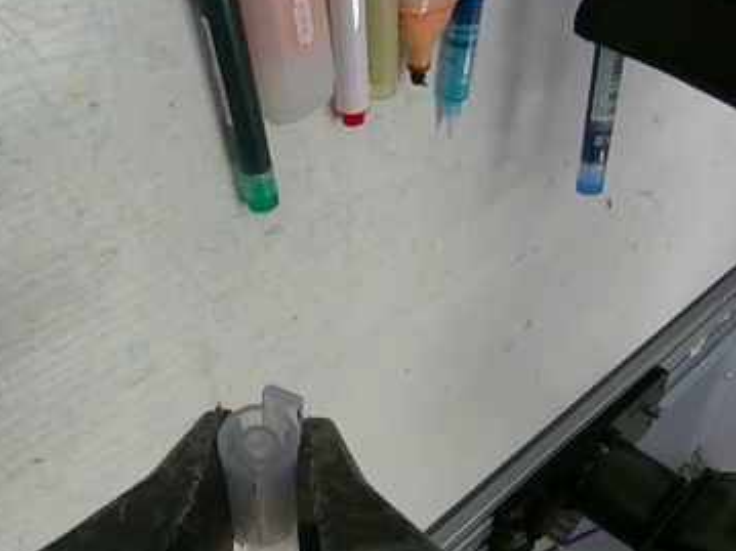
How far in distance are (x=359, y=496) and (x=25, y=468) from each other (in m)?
0.150

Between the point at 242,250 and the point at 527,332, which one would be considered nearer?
the point at 242,250

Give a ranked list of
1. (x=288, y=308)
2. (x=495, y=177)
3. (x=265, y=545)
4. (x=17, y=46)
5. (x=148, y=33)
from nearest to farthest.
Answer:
1. (x=265, y=545)
2. (x=17, y=46)
3. (x=148, y=33)
4. (x=288, y=308)
5. (x=495, y=177)

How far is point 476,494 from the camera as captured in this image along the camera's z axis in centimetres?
47.6

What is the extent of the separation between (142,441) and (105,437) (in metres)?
0.015

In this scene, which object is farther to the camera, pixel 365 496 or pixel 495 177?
pixel 495 177

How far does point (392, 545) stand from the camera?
3.32 inches

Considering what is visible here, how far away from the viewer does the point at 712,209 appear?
21.64 inches

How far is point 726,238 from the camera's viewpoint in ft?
1.978

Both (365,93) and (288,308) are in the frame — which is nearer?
(365,93)

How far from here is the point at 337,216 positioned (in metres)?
0.269

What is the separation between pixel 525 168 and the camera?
1.137 feet

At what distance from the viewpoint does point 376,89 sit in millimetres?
242

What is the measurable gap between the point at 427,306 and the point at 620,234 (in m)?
0.165

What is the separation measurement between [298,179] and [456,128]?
0.249 feet

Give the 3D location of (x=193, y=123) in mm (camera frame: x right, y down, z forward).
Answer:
(-45, -39, 209)

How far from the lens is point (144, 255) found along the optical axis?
21.5 centimetres

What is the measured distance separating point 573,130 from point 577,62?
32 millimetres

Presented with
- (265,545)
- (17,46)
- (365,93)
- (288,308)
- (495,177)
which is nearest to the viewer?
(265,545)

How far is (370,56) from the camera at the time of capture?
0.774 ft

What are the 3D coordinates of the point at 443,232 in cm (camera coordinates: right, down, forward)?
(2.9, -1.6, 32.1)

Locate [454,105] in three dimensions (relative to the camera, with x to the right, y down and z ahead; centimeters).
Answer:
(2.9, -5.7, 28.1)

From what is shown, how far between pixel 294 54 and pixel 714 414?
77.4 cm
